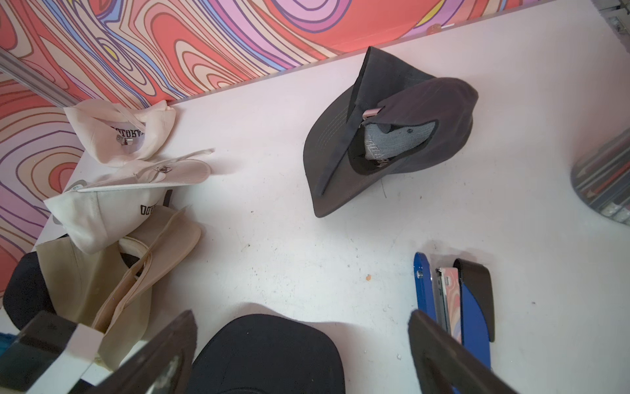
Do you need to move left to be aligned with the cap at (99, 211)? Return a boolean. true
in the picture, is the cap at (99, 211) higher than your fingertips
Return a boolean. True.
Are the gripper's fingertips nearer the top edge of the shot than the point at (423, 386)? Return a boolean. True.
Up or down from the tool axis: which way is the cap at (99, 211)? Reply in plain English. It's down in the gripper's frame.
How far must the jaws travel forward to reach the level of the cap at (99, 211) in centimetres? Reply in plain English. The cap at (99, 211): 20.0 cm.
